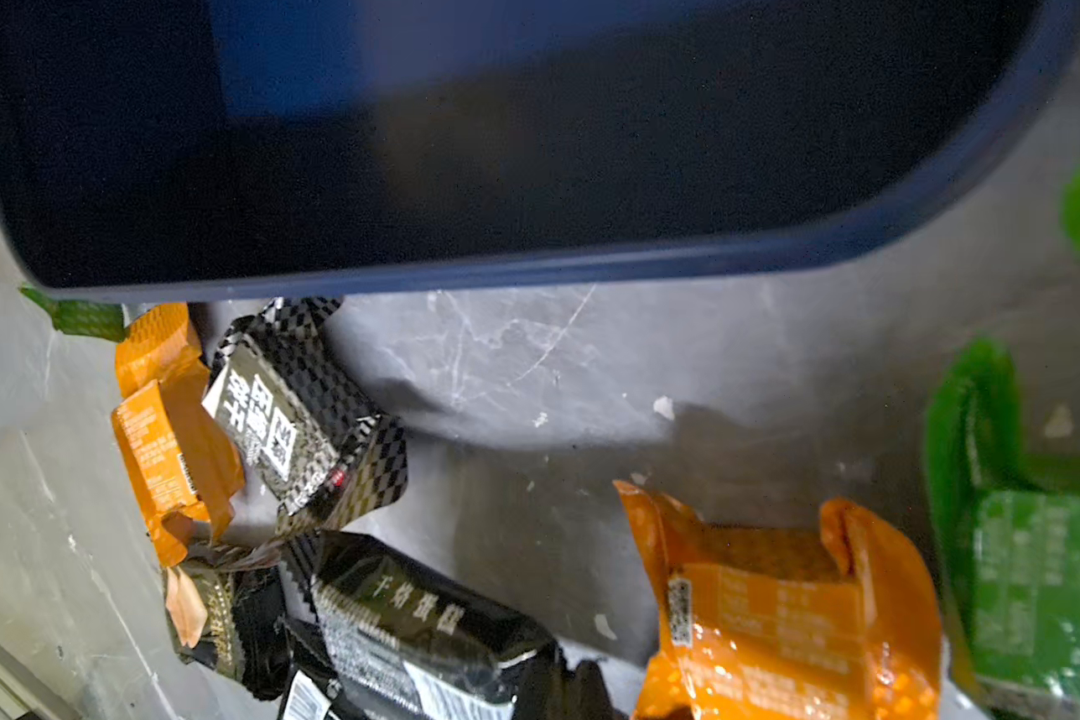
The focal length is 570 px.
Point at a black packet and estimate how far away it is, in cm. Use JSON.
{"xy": [431, 653], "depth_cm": 11.6}
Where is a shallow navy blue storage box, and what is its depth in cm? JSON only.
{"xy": [330, 76], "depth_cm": 14.6}
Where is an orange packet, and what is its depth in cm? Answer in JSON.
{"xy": [185, 472], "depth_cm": 19.1}
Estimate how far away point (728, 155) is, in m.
0.103
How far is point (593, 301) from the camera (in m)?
0.124
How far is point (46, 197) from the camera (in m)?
0.136
